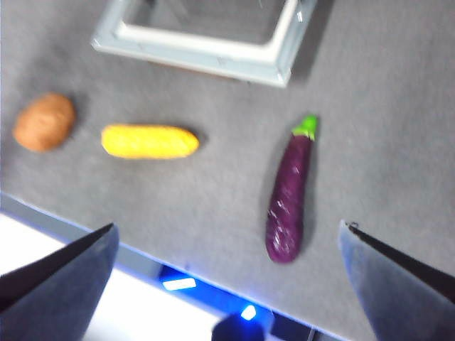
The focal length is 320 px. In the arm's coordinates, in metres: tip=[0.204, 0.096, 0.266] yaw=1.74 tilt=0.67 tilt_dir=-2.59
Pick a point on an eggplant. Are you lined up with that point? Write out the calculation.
Eggplant: at (285, 217)
Where the gripper would land if lowered vertically: (292, 249)
Gap right in the image: about -0.006 m
Gap up in the image: about 0.032 m
Image right, in the arm's axes = (cos(yaw), sin(yaw)) = (cos(1.74), sin(1.74)) = (-0.168, 0.986)
Image up, in the arm's axes = (-sin(yaw), cos(yaw)) = (-0.986, -0.168)
Move = gap right * image right + gap up * image up = -0.006 * (-0.168, 0.986) + 0.032 * (-0.986, -0.168) = (-0.031, -0.011) m
New position = tip + move = (0.204, 0.096) + (-0.031, -0.011) = (0.173, 0.085) m
Distance to move = sqrt((-0.031)^2 + (-0.011)^2) = 0.033 m
Lined up (within 0.02 m)? 0.033 >= 0.02, so no
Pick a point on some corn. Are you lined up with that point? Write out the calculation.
Corn: at (126, 141)
Where the gripper would land if lowered vertically: (292, 249)
Gap right in the image: about -0.202 m
Gap up in the image: about 0.130 m
Image right, in the arm's axes = (cos(yaw), sin(yaw)) = (cos(1.74), sin(1.74)) = (-0.168, 0.986)
Image up, in the arm's axes = (-sin(yaw), cos(yaw)) = (-0.986, -0.168)
Move = gap right * image right + gap up * image up = -0.202 * (-0.168, 0.986) + 0.130 * (-0.986, -0.168) = (-0.094, -0.221) m
New position = tip + move = (0.204, 0.096) + (-0.094, -0.221) = (0.110, -0.125) m
Distance to move = sqrt((-0.094)^2 + (-0.221)^2) = 0.240 m
Lined up (within 0.02 m)? 0.240 >= 0.02, so no
